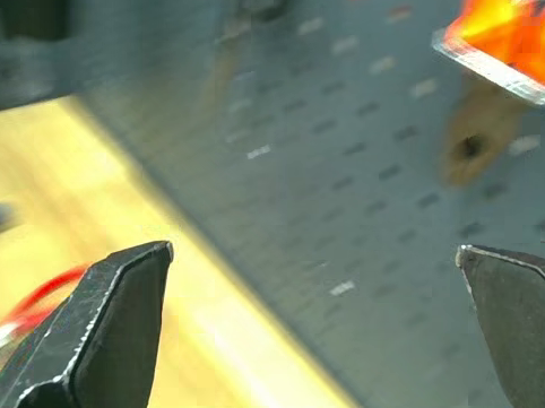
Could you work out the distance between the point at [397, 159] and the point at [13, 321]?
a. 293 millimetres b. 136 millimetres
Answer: a
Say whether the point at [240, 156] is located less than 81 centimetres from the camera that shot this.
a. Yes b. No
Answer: a
